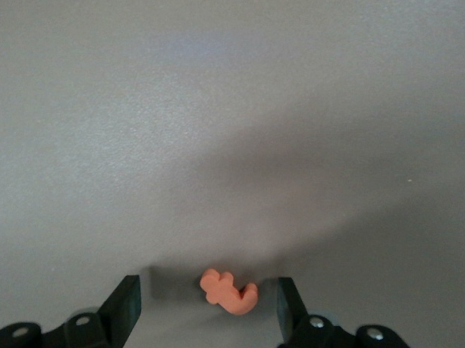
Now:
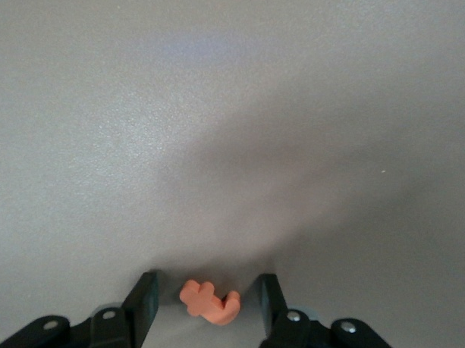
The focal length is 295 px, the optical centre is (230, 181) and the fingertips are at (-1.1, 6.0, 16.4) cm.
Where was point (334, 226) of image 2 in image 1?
[351, 230]
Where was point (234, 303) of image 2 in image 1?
[252, 295]
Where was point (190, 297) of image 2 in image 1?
[209, 285]
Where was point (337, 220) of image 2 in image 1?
[355, 225]
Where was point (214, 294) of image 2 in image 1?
[233, 284]
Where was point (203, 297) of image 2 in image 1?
[222, 286]
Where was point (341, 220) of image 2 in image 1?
[359, 225]
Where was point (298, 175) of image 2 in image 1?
[313, 183]
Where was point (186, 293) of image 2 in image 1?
[206, 280]
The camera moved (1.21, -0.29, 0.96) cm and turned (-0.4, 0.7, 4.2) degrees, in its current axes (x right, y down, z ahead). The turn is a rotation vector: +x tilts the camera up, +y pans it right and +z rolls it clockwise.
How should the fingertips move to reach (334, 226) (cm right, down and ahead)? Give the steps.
In image 1: (351, 230)
Lens distortion: small
Without the rotation = (351, 230) rotated by (0.4, -0.7, -4.2) degrees = (350, 219)
Parallax in x = 350 - 334 = 16 px
Pixels from centre = 350 - 230 = 120 px
Depth = (focal length · move right - pixels from centre · move ahead) / parallax = (295 · 1.21 - 120 · 0.96) / 16 = (356.95 - 115.2) / 16 = 241.75 / 16 = 15.1 cm
Right of the camera = (x - centre x) · depth / focal length = (334 - 230) · 15.1 / 295 = 5.3 cm
Down from the camera = (y - centre y) · depth / focal length = (226 - 181) · 15.1 / 295 = 2.3 cm
Offset = (right, down, depth) - fingertips = (5.3, 2.3, 15.1) - (-1.1, 6.0, 16.4) = (6.4, -3.7, -1.3) cm
Between the fingers? no
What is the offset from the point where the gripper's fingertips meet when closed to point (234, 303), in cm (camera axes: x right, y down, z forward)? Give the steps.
In image 1: (252, 295)
Lens distortion: small
Without the rotation = (252, 295) rotated by (0.4, -0.7, -4.2) degrees = (257, 291)
Parallax in x = 257 - 234 = 23 px
Pixels from centre = 257 - 230 = 27 px
Depth = (focal length · move right - pixels from centre · move ahead) / parallax = (295 · 1.21 - 27 · 0.96) / 23 = (356.95 - 25.92) / 23 = 331.03 / 23 = 14.4 cm
Right of the camera = (x - centre x) · depth / focal length = (234 - 230) · 14.4 / 295 = 0.2 cm
Down from the camera = (y - centre y) · depth / focal length = (303 - 181) · 14.4 / 295 = 6.0 cm
Offset = (right, down, depth) - fingertips = (0.2, 6.0, 14.4) - (-1.1, 6.0, 16.4) = (1.3, 0.0, -2.0) cm
Between the fingers? yes
